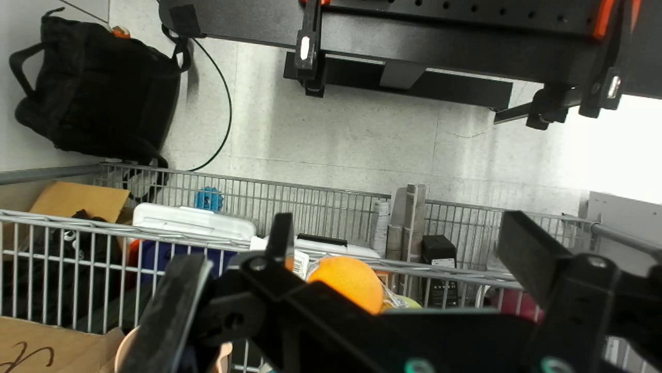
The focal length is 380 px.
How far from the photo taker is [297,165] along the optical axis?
1164 millimetres

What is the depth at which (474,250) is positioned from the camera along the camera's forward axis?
41.51 inches

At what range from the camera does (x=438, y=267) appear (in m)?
0.441

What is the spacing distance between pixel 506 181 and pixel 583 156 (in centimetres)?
22.3

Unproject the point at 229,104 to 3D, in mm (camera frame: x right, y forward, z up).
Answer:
(-310, 1170, 251)

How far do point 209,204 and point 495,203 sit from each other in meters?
0.847

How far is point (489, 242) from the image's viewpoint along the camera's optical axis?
1046 millimetres

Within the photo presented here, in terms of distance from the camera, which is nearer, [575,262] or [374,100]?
[575,262]

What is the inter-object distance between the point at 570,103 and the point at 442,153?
73.6 centimetres

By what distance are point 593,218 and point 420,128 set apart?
0.507m

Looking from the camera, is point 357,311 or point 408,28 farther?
point 408,28

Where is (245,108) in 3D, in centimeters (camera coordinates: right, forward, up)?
(-26.1, 116.5, 23.9)

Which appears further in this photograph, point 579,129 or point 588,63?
point 579,129

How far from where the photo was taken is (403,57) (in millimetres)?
365

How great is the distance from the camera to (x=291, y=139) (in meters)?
1.160

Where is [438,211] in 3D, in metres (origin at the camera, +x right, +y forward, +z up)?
(0.297, 1.043, -0.070)

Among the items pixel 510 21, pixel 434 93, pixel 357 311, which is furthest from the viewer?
pixel 434 93

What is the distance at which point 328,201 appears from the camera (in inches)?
43.34

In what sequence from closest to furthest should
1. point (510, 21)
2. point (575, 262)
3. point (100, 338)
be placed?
1. point (575, 262)
2. point (510, 21)
3. point (100, 338)

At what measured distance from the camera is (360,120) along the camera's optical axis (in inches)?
44.30

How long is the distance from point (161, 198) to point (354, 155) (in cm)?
61.1

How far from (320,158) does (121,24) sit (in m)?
0.719

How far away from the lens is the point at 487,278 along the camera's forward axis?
0.426 metres
